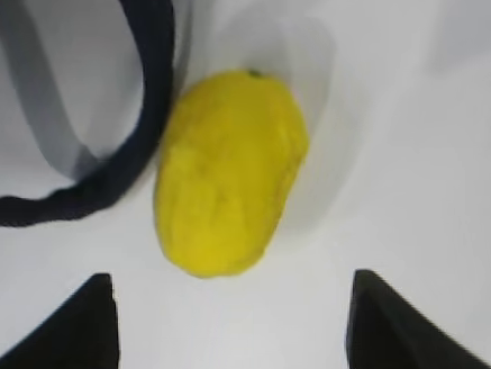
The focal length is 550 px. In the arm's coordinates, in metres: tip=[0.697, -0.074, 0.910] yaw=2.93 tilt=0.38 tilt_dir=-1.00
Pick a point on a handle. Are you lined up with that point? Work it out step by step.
Handle: pixel (158, 69)
Where the gripper would land: (296, 213)
Offset right in the image ≈ -0.060 m
Offset up in the image ≈ 0.059 m
Image right, in the arm's axes = (cos(yaw), sin(yaw)) = (cos(2.93), sin(2.93)) = (-0.978, 0.210)
Image up, in the arm's axes = (-sin(yaw), cos(yaw)) = (-0.210, -0.978)
Move = offset right × image right + offset up × image up = -0.060 × (-0.978, 0.210) + 0.059 × (-0.210, -0.978) = (0.046, -0.070) m
Target = tip + move = (0.697, -0.074) + (0.046, -0.070) = (0.743, -0.144) m
Length of the move = √(0.046² + (-0.070)²) = 0.084 m
Lined up (within 0.02 m)? 0.084 ≥ 0.02, so no
